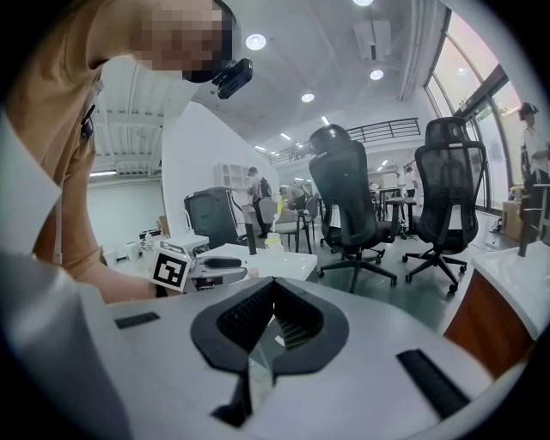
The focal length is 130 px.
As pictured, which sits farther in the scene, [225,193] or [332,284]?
[225,193]

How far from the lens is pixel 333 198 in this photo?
0.849 meters

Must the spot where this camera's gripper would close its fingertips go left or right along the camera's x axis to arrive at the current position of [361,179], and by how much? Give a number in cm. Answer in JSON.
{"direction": "right", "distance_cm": 49.9}

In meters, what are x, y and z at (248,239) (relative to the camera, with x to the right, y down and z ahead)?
(-0.141, 0.131, 0.697)

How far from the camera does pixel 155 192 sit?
3375 mm

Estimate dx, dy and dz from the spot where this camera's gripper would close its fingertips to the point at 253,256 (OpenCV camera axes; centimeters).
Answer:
(-10.9, 17.0, 57.3)

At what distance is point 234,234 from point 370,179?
5981 mm

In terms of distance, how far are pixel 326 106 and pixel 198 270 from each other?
6721mm

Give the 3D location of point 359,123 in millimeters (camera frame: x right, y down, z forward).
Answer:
(3435, -3724, 4026)

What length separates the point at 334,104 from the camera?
414.9cm

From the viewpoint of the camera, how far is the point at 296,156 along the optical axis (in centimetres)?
602.8

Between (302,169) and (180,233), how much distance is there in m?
5.561

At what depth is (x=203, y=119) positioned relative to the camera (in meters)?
2.509

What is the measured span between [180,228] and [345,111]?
6.768 m

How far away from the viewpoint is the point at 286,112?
5.095m

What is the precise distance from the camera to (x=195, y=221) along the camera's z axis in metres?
1.590

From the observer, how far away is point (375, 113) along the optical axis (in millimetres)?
3431

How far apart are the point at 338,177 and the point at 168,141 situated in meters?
2.275

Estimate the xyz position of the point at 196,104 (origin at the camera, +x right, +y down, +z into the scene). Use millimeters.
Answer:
(-1928, -2746, 2322)

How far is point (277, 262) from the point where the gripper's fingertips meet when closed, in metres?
0.482

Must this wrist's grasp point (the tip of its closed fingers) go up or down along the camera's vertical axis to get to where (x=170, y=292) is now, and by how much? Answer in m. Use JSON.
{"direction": "down", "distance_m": 0.092}

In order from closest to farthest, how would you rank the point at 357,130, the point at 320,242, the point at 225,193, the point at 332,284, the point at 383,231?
the point at 383,231
the point at 332,284
the point at 225,193
the point at 320,242
the point at 357,130

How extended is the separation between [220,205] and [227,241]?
19.17 inches

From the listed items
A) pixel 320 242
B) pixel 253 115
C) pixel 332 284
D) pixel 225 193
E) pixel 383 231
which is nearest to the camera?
pixel 383 231

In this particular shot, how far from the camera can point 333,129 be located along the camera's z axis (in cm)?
67.5

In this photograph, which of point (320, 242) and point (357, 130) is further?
point (357, 130)

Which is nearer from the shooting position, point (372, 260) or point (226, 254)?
point (226, 254)
